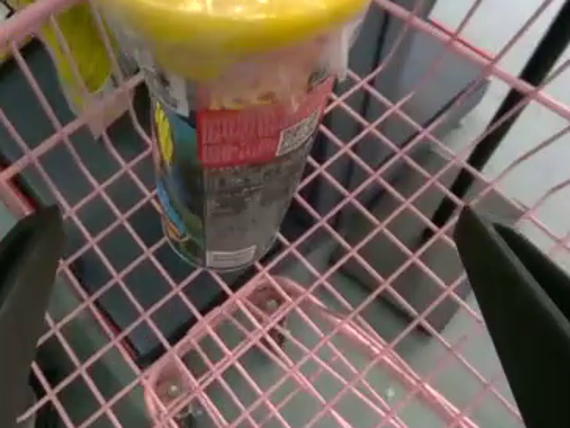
Who is nearer to the camera, pixel column 8, row 246 or pixel column 550, row 177?
(a) pixel column 8, row 246
(b) pixel column 550, row 177
a
Please give distance of pixel column 551, row 173 from pixel column 505, row 24.
(a) 34 centimetres
(b) 129 centimetres
(c) 66 centimetres
a
How far is pixel column 8, row 246 away from pixel column 550, row 177?
(a) 14 centimetres
(b) 54 centimetres
(c) 108 centimetres
(d) 27 centimetres
c
How far is pixel column 505, row 24 from me, looking through this camera?
(a) 114 centimetres
(b) 51 centimetres
(c) 76 centimetres
a
